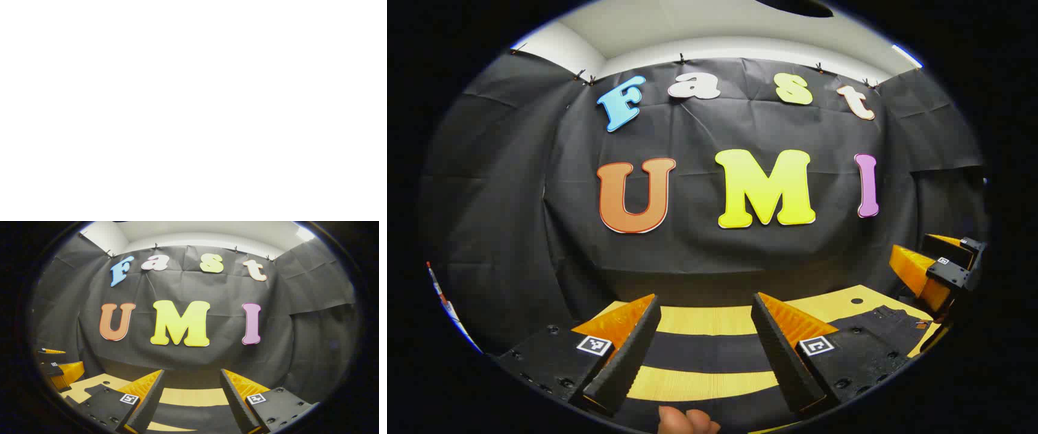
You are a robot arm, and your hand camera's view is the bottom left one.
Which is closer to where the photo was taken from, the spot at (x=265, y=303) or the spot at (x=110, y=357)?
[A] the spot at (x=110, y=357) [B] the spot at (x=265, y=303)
A
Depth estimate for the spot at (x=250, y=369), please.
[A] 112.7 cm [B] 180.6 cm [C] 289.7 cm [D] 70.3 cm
D
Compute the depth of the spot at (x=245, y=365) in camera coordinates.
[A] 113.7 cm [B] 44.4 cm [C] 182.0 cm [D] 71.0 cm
D
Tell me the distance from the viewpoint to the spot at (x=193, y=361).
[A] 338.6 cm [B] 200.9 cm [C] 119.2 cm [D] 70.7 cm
D
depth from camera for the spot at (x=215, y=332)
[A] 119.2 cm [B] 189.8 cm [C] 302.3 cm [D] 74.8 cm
D
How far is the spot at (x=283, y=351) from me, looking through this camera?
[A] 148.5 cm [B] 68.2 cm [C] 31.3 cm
B
